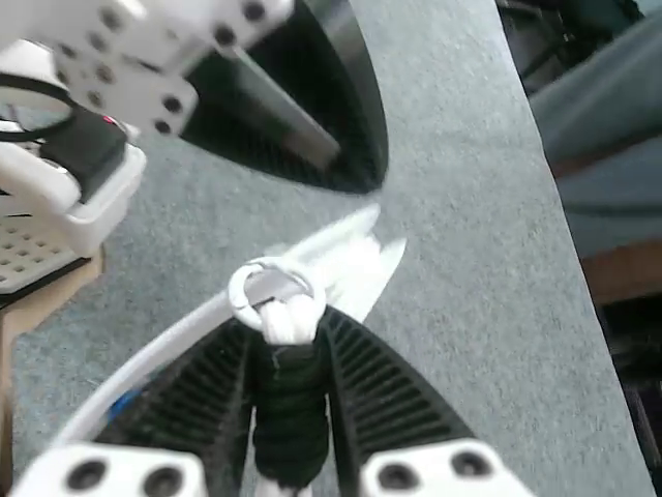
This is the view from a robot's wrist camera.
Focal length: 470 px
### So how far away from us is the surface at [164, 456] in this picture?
7.4 cm

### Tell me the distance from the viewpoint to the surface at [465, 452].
8.0 cm

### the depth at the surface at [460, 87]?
54.7 cm

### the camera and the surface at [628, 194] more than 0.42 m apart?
Yes

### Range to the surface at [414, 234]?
44.5 cm

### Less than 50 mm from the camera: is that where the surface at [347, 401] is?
No

